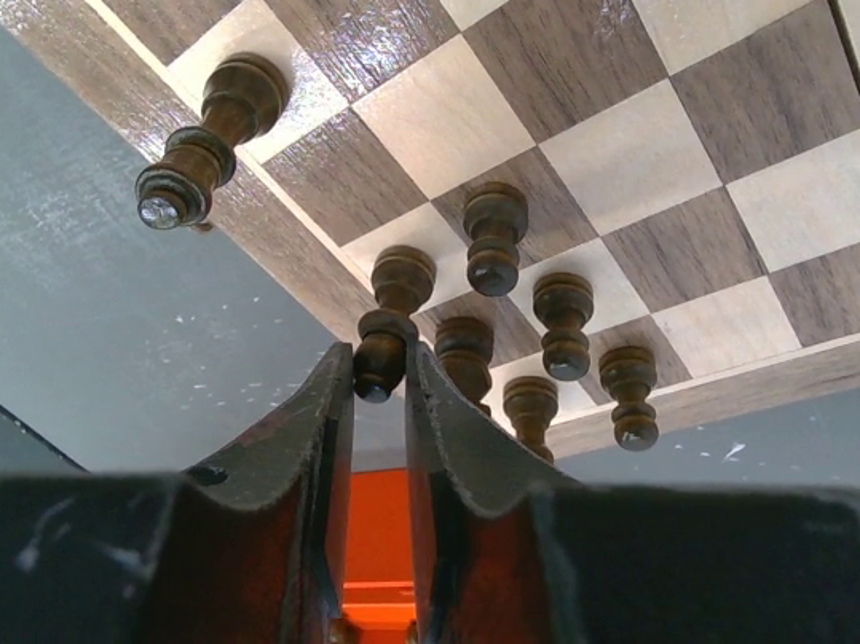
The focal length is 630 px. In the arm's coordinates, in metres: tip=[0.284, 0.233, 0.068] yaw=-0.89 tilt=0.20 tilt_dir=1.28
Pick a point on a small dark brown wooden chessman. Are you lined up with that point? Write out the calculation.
Small dark brown wooden chessman: at (402, 273)
Spot straight below the gripper: (382, 345)
Gap right in the image ≈ 0.002 m
Gap up in the image ≈ 0.005 m
Image right, in the arm's axes = (cos(yaw), sin(yaw)) = (cos(-0.89), sin(-0.89)) = (0.629, -0.777)
Image up, in the arm's axes = (-sin(yaw), cos(yaw)) = (0.777, 0.629)
Move = gap right × image right + gap up × image up = 0.002 × (0.629, -0.777) + 0.005 × (0.777, 0.629) = (0.005, 0.002) m
Goal = tip + move = (0.284, 0.233) + (0.005, 0.002) = (0.289, 0.235) m
Distance to move = √(0.005² + 0.002²) = 0.005 m
Lined up (within 0.02 m)? 0.005 < 0.02, so yes
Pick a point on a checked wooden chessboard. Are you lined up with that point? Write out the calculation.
Checked wooden chessboard: at (669, 58)
Spot straight below the gripper: (382, 345)
Gap right in the image ≈ 0.053 m
Gap up in the image ≈ 0.065 m
Image right, in the arm's axes = (cos(yaw), sin(yaw)) = (cos(-0.89), sin(-0.89)) = (0.629, -0.777)
Image up, in the arm's axes = (-sin(yaw), cos(yaw)) = (0.777, 0.629)
Move = gap right × image right + gap up × image up = 0.053 × (0.629, -0.777) + 0.065 × (0.777, 0.629) = (0.084, 0.000) m
Goal = tip + move = (0.284, 0.233) + (0.084, 0.000) = (0.368, 0.233) m
Distance to move = √(0.084² + 0.000²) = 0.084 m
Lined up (within 0.02 m)? 0.084 ≥ 0.02, so no
